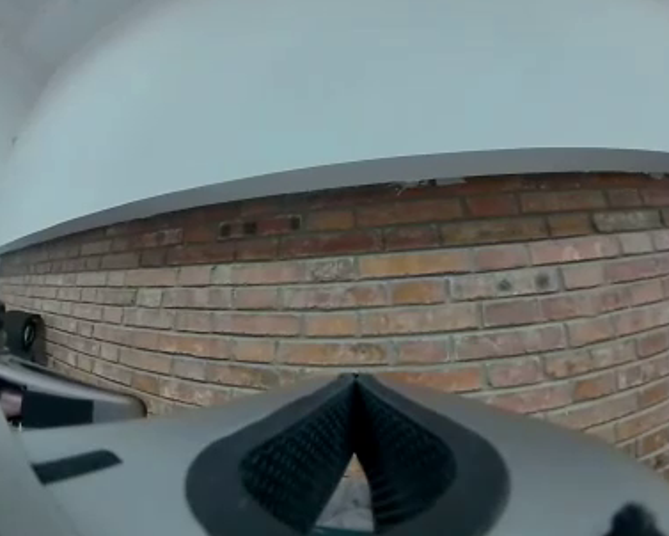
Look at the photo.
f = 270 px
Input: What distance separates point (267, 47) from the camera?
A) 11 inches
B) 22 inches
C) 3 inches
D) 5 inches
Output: B) 22 inches
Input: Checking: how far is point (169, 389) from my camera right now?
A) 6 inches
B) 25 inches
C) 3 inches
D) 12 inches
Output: B) 25 inches
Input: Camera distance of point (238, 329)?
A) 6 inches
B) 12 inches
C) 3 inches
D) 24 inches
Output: D) 24 inches
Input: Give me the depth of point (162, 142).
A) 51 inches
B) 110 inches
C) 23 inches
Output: C) 23 inches
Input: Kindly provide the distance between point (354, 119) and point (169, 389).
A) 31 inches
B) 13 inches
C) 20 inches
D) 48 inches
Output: A) 31 inches
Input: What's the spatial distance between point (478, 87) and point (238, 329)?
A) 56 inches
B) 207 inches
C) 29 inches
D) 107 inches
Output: C) 29 inches
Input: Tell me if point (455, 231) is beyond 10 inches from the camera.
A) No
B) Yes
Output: B) Yes
